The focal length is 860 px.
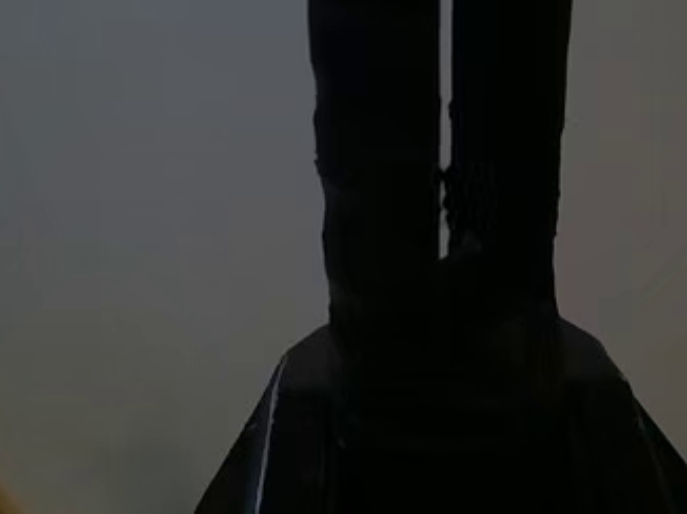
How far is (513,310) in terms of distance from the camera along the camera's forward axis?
0.239 ft

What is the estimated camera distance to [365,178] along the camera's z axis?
67 millimetres

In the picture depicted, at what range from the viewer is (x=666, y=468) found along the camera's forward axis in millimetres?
74

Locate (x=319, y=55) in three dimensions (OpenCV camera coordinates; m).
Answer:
(-0.002, -0.016, 0.065)

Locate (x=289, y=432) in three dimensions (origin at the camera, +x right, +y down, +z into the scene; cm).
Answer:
(-0.5, 1.5, 7.7)

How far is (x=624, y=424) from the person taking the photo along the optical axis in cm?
7.8

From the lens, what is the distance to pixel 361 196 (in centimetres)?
6.8

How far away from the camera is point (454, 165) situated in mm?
67

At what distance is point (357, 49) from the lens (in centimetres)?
6.3

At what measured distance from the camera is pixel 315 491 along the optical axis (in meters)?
0.07

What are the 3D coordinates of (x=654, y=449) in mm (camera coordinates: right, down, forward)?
(27, 17, 75)

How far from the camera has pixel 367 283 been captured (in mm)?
72
